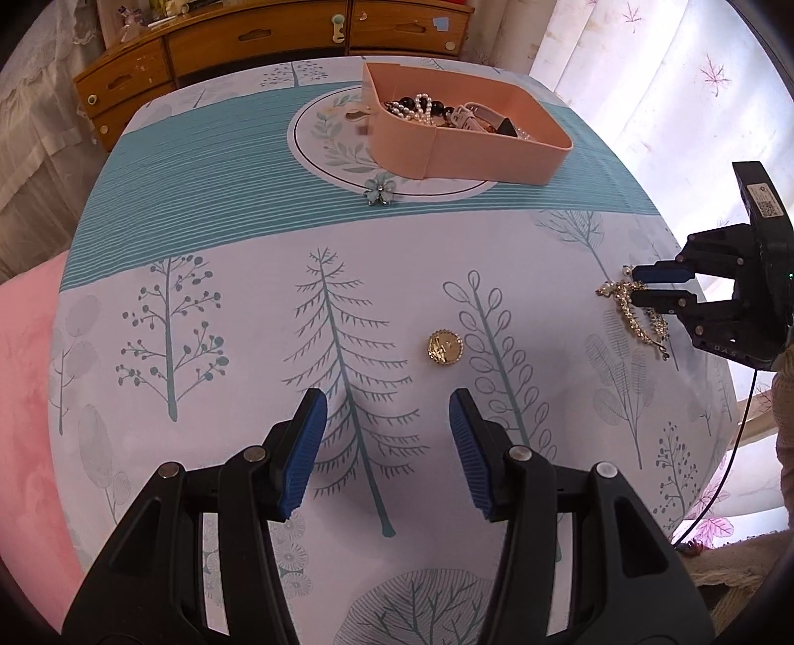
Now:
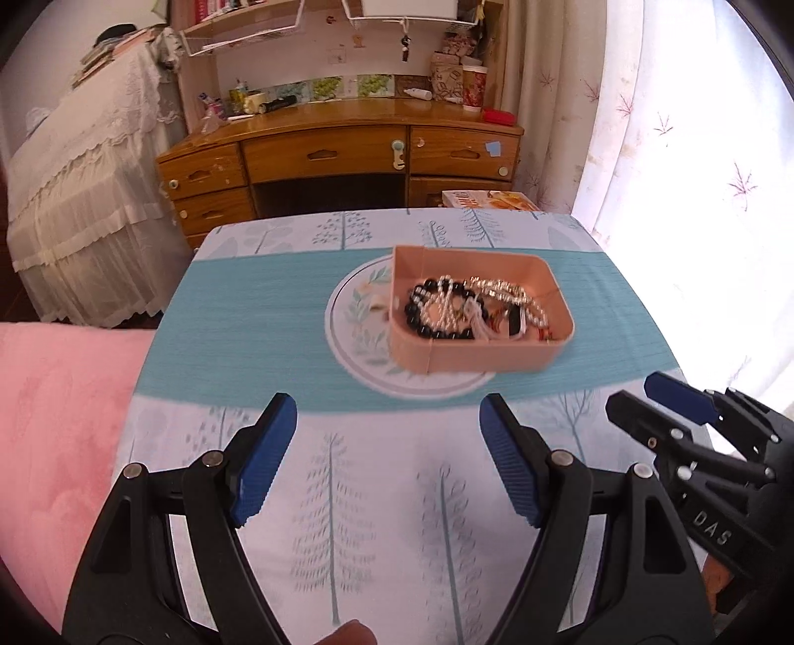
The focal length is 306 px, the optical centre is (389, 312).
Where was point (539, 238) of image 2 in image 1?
hidden
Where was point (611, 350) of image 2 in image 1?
[599, 183]
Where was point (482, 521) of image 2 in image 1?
[531, 338]
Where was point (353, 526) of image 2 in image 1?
[376, 369]
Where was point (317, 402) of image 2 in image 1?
[292, 216]
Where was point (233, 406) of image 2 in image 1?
[180, 254]
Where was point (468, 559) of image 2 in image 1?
[530, 391]
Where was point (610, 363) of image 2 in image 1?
[601, 193]
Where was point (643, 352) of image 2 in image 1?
[628, 193]
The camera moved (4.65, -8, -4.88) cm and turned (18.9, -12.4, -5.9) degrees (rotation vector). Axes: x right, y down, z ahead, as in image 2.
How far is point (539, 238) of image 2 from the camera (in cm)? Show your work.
Match in image 1: hidden, so can't triangulate
Depth by eye ≈ 43.5 cm
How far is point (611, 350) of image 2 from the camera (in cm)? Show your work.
Match in image 1: (599, 183)
Lens distortion: too large to triangulate
Depth by eye ≈ 28.7 cm
